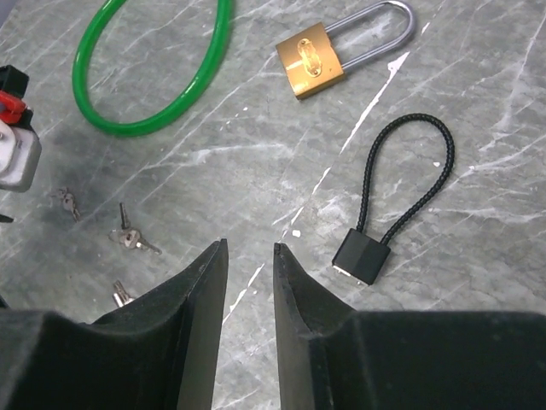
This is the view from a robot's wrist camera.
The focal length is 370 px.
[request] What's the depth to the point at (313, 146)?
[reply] 12.6 in.
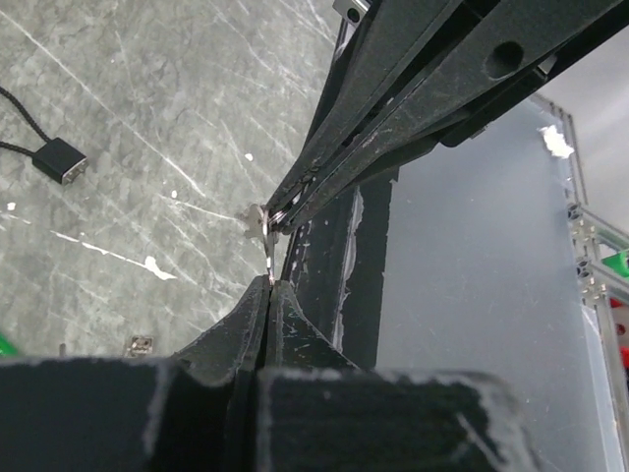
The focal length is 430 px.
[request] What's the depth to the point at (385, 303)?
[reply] 19.8 in.
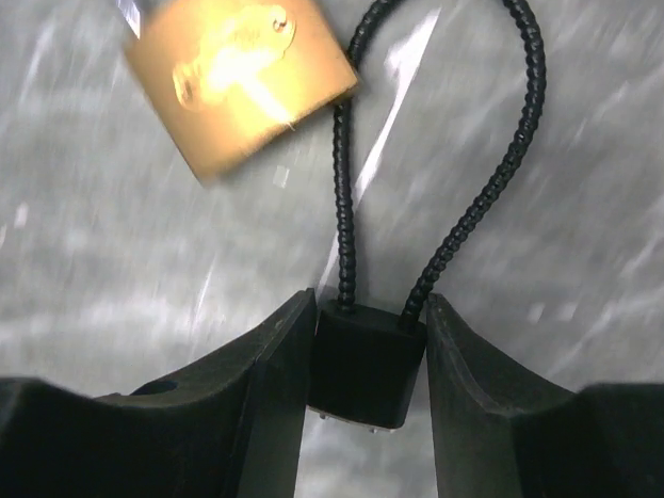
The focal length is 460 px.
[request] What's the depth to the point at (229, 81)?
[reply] 5.1 in.
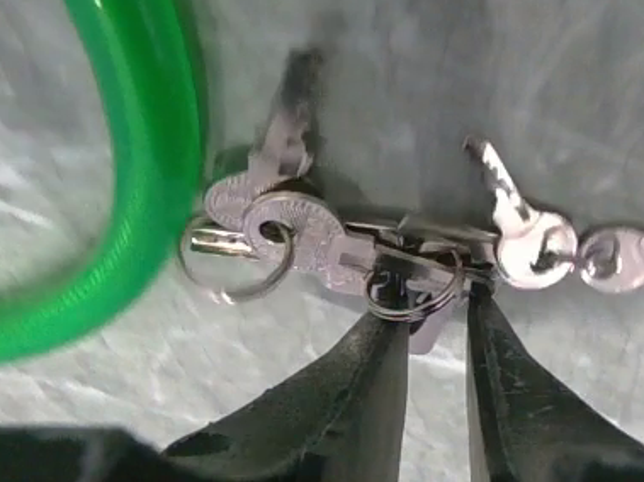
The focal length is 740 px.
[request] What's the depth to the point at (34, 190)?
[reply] 5.7 in.
